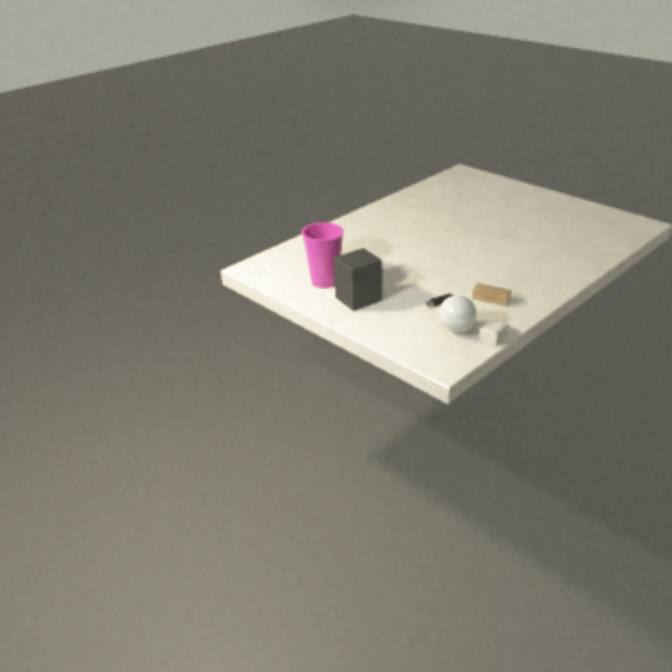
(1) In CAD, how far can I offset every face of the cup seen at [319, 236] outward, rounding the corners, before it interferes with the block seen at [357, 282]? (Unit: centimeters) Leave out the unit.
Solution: 2.5
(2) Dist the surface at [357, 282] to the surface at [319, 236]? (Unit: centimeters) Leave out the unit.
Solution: 14.2
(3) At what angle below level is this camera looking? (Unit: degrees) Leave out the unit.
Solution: 33
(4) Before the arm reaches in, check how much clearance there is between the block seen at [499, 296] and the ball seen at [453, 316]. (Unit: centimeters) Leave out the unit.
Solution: 7.0
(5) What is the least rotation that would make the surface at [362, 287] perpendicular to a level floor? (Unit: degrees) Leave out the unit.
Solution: 0
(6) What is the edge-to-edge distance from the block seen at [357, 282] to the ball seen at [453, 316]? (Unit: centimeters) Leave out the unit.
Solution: 11.5
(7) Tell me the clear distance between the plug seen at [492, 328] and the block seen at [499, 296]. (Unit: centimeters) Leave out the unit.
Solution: 6.5
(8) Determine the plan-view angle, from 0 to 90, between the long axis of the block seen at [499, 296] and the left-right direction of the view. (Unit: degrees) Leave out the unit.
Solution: 28
